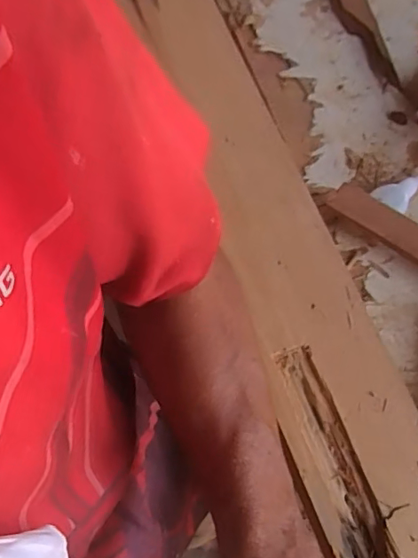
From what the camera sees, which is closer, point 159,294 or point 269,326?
point 159,294

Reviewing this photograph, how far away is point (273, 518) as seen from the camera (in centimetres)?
26.2

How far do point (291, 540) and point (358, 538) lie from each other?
97mm

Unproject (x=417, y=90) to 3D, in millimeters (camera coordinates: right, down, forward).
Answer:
(210, -177, 555)

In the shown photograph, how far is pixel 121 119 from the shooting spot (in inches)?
9.23

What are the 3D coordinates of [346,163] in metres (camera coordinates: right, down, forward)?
(0.137, -0.104, 0.532)

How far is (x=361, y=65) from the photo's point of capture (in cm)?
58.5

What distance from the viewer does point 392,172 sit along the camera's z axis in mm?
519

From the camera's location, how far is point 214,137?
497 mm

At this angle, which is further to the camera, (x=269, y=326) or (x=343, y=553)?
(x=269, y=326)

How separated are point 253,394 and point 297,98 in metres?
0.376

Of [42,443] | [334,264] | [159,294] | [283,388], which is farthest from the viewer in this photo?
[334,264]

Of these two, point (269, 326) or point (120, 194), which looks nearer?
point (120, 194)

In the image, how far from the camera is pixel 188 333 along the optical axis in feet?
0.989

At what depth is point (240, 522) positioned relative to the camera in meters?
0.258

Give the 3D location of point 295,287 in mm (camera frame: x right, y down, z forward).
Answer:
(71, 11, 420)

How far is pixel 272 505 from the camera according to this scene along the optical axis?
26.6cm

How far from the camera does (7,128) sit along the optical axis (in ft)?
0.568

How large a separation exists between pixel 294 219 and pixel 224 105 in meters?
0.126

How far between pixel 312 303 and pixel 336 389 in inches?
2.91

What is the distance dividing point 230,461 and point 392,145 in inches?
15.24

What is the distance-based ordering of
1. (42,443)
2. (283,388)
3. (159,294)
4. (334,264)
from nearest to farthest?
(42,443), (159,294), (283,388), (334,264)
